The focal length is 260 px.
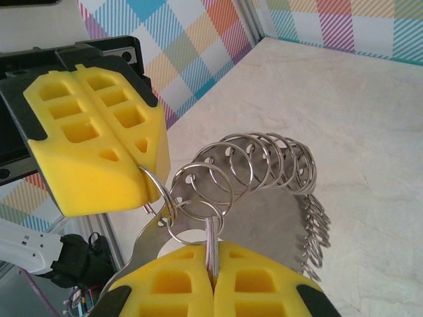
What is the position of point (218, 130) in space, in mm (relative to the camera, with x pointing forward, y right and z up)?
(672, 28, 73)

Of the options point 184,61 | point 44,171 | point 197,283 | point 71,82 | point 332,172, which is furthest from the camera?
point 184,61

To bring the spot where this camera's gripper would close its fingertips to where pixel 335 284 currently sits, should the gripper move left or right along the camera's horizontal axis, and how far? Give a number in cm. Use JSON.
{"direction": "right", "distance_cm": 18.0}

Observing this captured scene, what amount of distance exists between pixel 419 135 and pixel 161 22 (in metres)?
0.64

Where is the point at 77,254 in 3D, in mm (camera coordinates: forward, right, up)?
(502, -255, -186)

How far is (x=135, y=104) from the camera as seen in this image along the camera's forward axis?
0.11 meters

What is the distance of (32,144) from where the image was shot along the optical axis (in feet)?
0.28

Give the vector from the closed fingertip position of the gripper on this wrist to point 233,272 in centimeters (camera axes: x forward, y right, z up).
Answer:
(-2.4, 0.5, 0.5)

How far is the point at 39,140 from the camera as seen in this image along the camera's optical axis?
0.283 ft

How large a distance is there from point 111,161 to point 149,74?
2.341ft

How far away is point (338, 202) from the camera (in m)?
0.43

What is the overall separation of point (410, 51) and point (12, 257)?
81.7 centimetres

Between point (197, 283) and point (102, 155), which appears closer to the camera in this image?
point (197, 283)

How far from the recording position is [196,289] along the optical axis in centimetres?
6.2

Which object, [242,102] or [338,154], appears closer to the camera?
[338,154]

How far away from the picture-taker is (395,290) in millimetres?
333

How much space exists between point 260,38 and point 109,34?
47.8cm

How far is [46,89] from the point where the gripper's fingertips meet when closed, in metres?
0.09

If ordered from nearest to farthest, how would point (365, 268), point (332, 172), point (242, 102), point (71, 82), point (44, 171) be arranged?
point (44, 171) < point (71, 82) < point (365, 268) < point (332, 172) < point (242, 102)

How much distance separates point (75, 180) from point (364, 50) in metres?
0.69

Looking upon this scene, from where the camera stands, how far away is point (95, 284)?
1.759 ft

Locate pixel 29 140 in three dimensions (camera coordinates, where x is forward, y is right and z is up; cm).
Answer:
(8.6, -6.0, 0.6)

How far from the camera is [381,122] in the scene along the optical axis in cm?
47.0

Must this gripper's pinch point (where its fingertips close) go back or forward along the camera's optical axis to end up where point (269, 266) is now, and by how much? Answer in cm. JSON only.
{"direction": "back", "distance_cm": 2.1}

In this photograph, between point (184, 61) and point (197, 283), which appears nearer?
point (197, 283)

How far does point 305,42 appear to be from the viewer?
0.72m

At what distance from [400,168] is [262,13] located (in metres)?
0.60
